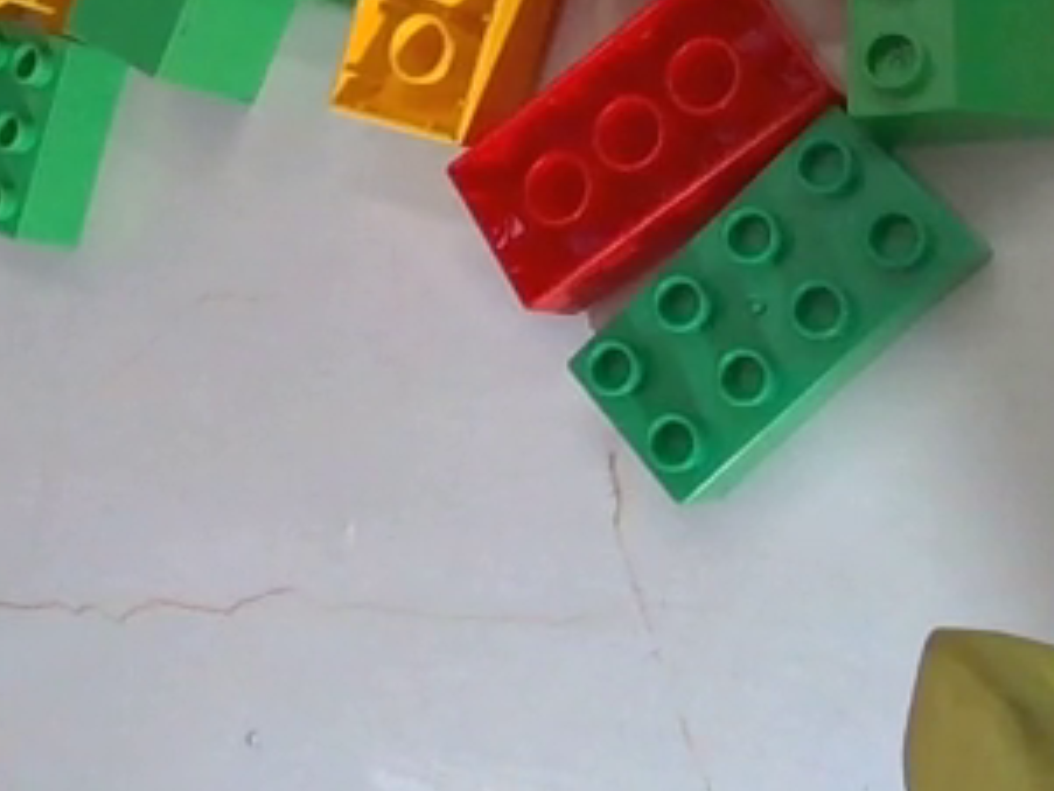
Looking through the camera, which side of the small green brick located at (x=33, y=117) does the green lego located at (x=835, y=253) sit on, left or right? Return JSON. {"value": "right"}
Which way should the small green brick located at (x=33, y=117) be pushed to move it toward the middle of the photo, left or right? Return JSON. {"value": "right"}
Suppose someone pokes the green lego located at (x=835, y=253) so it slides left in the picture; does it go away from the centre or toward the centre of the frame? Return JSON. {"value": "toward the centre"}
